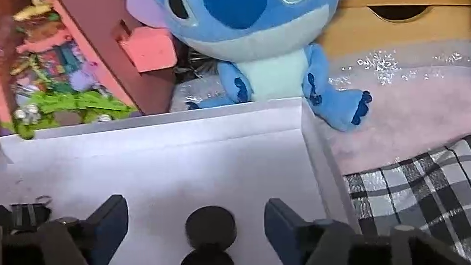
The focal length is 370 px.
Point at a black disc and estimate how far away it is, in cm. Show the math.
Position in the image: (210, 226)
Opposite edges: (185, 228), (235, 228)
Size in pixels = 235 - 185 = 50 px
Actual size: about 3.3 cm
Depth = focal length * actual size / size in pixels = 370 * 3.3 / 50 = 24.4 cm
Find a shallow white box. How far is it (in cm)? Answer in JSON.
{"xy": [235, 158], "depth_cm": 28.7}
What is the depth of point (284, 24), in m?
0.257
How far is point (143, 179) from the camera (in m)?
0.284
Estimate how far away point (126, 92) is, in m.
0.304
